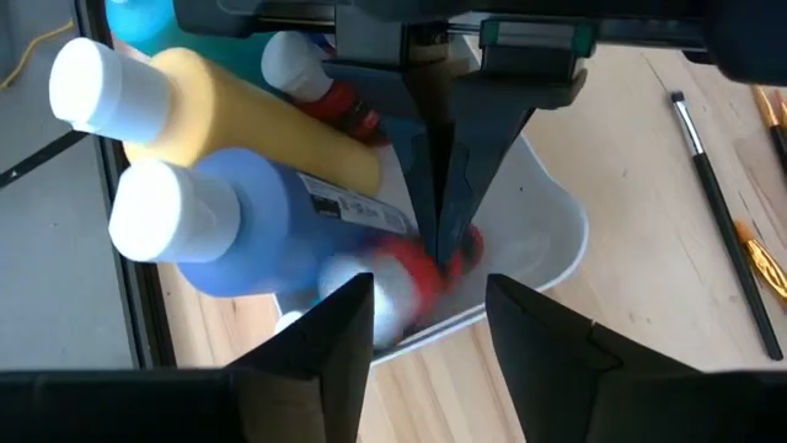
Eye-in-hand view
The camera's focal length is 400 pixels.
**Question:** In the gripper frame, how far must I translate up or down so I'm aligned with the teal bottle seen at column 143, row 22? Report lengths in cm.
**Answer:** Up: 7.5 centimeters

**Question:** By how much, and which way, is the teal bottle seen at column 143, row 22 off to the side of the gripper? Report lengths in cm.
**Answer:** Left: 9.9 centimeters

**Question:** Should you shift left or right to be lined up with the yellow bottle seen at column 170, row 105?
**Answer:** Left

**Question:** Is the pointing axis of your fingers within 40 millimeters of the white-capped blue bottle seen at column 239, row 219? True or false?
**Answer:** False

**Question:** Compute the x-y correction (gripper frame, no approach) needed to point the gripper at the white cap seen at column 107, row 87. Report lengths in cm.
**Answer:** Left: 9.5 centimeters and up: 5.4 centimeters

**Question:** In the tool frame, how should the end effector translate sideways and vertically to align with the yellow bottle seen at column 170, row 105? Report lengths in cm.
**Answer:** Left: 8.7 centimeters and up: 4.8 centimeters

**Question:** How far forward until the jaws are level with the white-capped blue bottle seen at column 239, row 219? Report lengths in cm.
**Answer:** Roughly 1.6 centimeters

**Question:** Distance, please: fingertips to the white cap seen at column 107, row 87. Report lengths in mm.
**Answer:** Roughly 112 millimeters

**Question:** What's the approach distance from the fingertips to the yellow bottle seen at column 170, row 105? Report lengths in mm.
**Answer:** Roughly 43 millimeters

